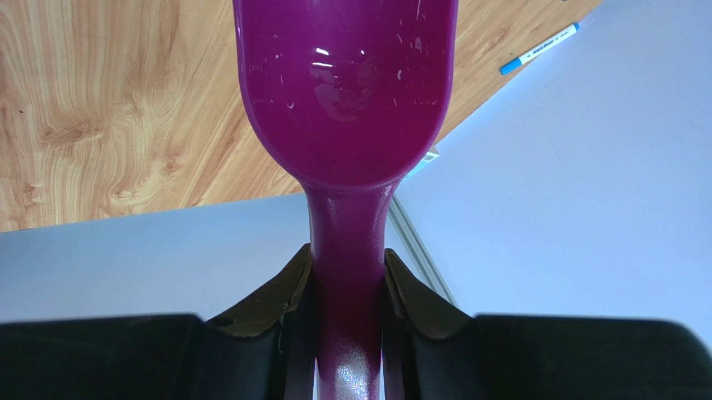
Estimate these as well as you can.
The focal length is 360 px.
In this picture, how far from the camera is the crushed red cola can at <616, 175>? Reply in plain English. I don't see any crushed red cola can in this image.
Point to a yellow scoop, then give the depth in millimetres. I can't answer that: there isn't a yellow scoop in the photo.
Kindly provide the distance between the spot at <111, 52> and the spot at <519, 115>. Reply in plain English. 605 millimeters
